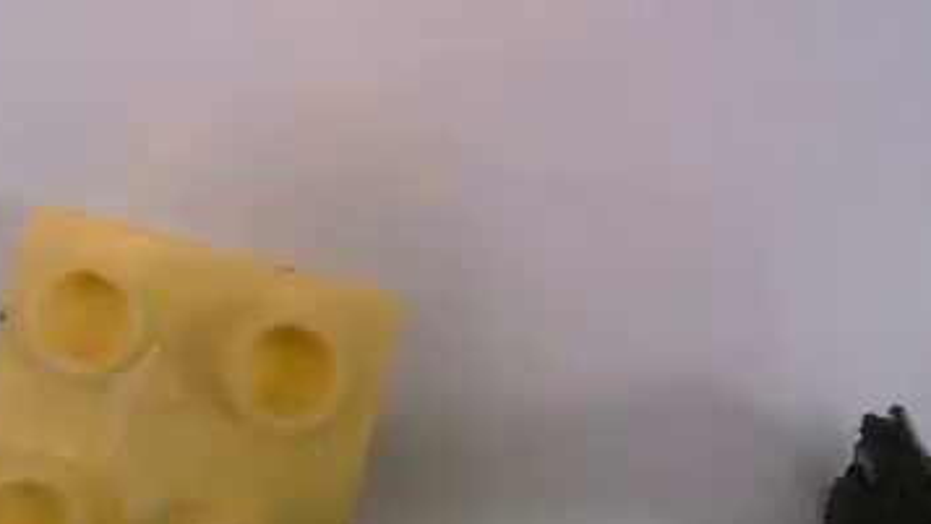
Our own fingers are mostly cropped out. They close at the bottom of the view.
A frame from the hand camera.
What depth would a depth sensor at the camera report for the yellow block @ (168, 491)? ~81 mm
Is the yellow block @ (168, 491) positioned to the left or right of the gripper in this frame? Left
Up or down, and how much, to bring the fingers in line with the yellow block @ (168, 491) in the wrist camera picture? 11 mm up
